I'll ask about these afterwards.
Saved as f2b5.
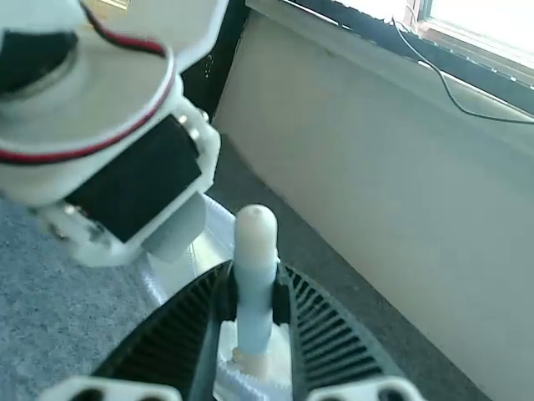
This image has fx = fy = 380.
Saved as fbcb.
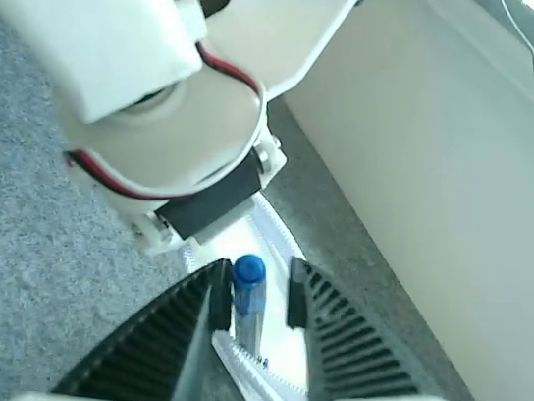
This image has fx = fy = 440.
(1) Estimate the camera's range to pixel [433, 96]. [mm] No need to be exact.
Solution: 489 millimeters
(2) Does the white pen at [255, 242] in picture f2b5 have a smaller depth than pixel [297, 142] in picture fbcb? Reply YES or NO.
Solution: YES
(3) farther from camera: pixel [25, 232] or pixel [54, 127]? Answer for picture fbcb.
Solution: Pixel [54, 127]
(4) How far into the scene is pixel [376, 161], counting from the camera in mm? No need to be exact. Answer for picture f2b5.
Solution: 487 millimeters
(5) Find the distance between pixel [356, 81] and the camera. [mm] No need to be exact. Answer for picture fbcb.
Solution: 568 millimeters
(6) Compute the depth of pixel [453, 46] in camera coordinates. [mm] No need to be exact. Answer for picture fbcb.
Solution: 468 millimeters
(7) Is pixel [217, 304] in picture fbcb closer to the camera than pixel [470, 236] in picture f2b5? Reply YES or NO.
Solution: YES
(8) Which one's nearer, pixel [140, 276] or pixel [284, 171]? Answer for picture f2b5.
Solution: Pixel [140, 276]
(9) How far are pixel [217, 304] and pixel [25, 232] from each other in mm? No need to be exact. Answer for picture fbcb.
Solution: 261 millimeters
